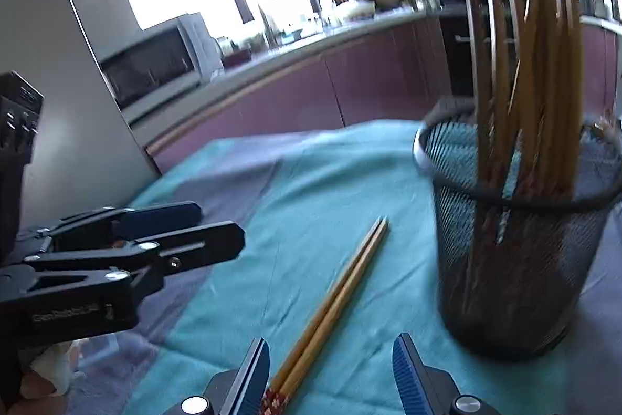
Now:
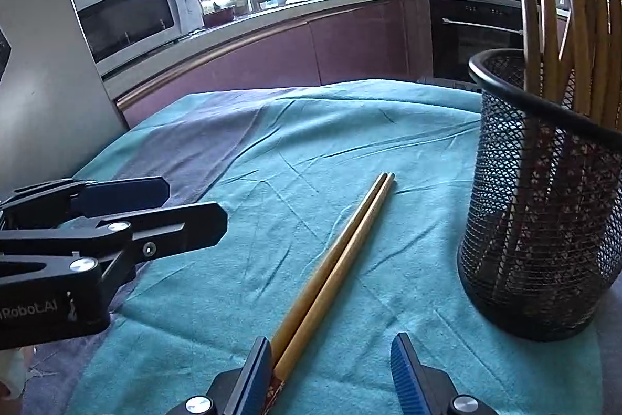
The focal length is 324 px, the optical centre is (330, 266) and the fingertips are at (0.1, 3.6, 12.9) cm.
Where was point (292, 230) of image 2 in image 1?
[302, 275]
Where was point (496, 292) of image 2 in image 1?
[462, 322]
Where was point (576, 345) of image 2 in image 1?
[541, 365]
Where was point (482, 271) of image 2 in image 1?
[452, 305]
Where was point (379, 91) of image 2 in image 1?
[380, 135]
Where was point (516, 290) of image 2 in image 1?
[475, 321]
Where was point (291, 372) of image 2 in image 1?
[295, 390]
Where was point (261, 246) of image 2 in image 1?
[276, 289]
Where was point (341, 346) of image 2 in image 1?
[336, 370]
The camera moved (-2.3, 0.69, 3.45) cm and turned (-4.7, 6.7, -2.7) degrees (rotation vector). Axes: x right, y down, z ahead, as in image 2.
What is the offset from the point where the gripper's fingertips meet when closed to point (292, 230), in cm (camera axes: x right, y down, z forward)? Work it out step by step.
Same point in image 1: (302, 275)
Lens distortion: small
Without the rotation = (302, 275) rotated by (4.7, -6.7, 2.7) degrees = (263, 246)
Parallax in x = 263 − 292 = -29 px
Pixels from centre = 263 − 330 = -67 px
Depth = (focal length × move right − pixels from centre × move ahead) / parallax = (324 × (-2.3) − (-67) × 3.45) / (-29) = (-745.2 − (-231.15)) / (-29) = -514.05 / (-29) = 17.7 cm
Right of the camera = (x − centre x) × depth / focal length = (292 − 330) × 17.7 / 324 = -2.1 cm
Down from the camera = (y − centre y) × depth / focal length = (230 − 266) × 17.7 / 324 = -2.0 cm
From the fingertips = (right, down, depth) − fingertips = (-2.1, -2.0, 17.7) − (0.1, 3.6, 12.9) = (-2.2, -5.6, 4.8) cm
Would closing now pinch that exact spot? no
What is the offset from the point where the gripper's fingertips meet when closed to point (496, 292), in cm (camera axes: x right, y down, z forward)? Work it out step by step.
Same point in image 1: (462, 322)
Lens distortion: noticeable, but triangulation still works here
Without the rotation = (462, 322) rotated by (4.7, -6.7, 2.7) degrees = (416, 298)
Parallax in x = 416 − 496 = -80 px
Pixels from centre = 416 − 330 = 86 px
Depth = (focal length × move right − pixels from centre × move ahead) / parallax = (324 × (-2.3) − 86 × 3.45) / (-80) = (-745.2 − 296.7) / (-80) = -1041.9 / (-80) = 13.0 cm
Right of the camera ≈ 7.4 cm
Down from the camera ≈ 1.2 cm
From the fingertips = (right, down, depth) − fingertips = (7.4, 1.2, 13.0) − (0.1, 3.6, 12.9) = (7.3, -2.4, 0.1) cm
Would closing now pinch that exact spot? no
